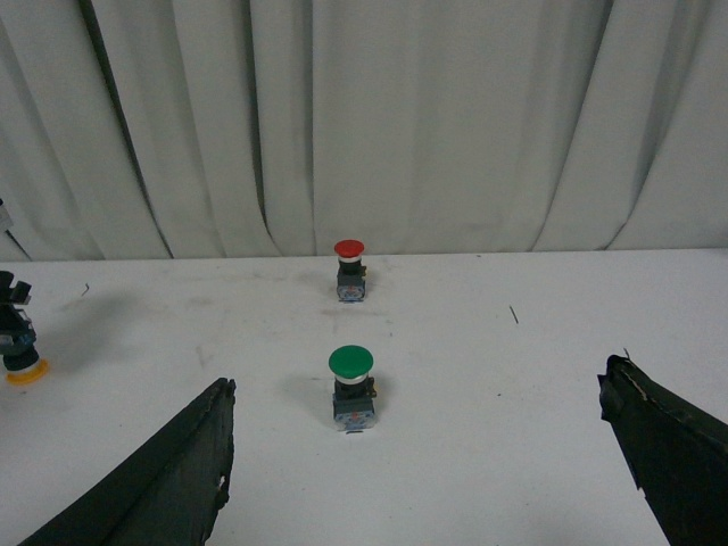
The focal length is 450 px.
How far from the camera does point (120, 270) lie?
2.273 feet

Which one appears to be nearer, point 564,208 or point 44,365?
point 44,365

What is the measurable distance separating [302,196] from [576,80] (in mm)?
383

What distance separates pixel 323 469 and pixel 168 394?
191 millimetres

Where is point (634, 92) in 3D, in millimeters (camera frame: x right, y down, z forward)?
(332, -229, 552)

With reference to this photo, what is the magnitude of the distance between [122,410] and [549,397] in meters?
0.43

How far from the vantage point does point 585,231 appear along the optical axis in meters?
0.68

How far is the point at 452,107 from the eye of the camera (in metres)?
0.57

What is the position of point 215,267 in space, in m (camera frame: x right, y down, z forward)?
(-0.228, -0.017, 0.691)

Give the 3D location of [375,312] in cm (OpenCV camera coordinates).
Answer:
(1.4, 4.3, 58.0)

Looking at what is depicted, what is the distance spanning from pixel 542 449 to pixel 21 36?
0.71 m

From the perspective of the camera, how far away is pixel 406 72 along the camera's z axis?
0.54 meters

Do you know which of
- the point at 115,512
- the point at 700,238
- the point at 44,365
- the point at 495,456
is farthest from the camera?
the point at 700,238

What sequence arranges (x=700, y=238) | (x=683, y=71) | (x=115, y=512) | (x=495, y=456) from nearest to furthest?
(x=115, y=512) → (x=495, y=456) → (x=683, y=71) → (x=700, y=238)

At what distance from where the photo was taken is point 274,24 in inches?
19.97

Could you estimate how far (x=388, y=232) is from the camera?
680 mm

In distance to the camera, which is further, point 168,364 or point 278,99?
point 278,99

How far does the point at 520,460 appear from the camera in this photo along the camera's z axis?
1.271 feet

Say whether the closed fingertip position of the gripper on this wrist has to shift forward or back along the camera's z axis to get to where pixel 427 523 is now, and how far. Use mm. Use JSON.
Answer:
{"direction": "forward", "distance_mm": 242}

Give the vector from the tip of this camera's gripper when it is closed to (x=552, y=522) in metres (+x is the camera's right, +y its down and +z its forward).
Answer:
(0.134, 0.163, 0.241)

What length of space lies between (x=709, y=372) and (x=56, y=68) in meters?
0.81

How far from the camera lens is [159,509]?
6.9 centimetres

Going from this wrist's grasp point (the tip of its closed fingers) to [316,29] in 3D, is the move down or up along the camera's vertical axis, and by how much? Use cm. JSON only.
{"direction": "up", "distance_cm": 30.6}

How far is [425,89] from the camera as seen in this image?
556 mm

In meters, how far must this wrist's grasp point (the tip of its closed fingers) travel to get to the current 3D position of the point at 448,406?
0.36

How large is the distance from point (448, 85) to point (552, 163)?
18.2 cm
